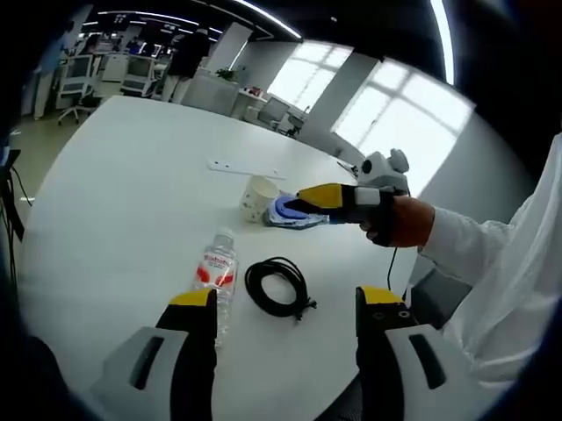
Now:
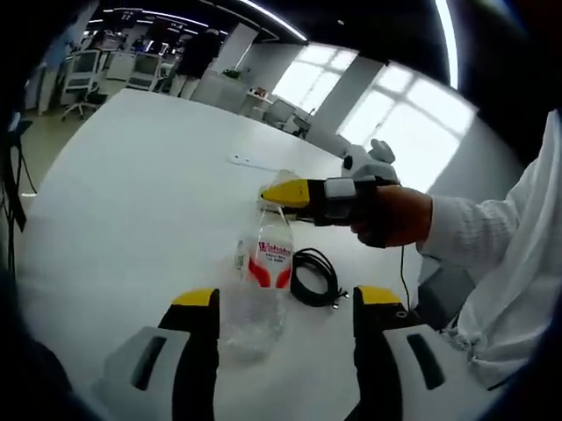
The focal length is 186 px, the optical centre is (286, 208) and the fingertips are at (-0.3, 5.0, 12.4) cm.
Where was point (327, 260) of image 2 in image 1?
[297, 269]
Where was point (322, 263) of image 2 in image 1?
[293, 272]
